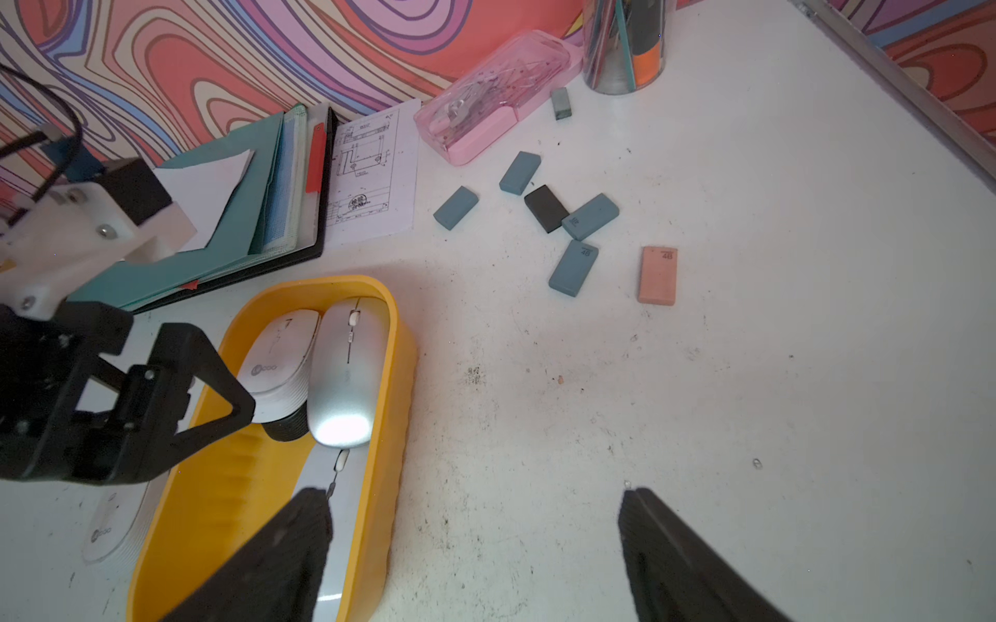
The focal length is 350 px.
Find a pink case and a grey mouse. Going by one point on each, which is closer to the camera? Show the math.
Pink case: pixel (503, 89), depth ≈ 42.3 cm
Grey mouse: pixel (350, 342), depth ≈ 26.9 cm
Comparison: 26.9 < 42.3
Answer: grey mouse
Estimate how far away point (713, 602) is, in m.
0.060
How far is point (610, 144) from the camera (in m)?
0.366
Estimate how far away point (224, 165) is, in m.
0.466
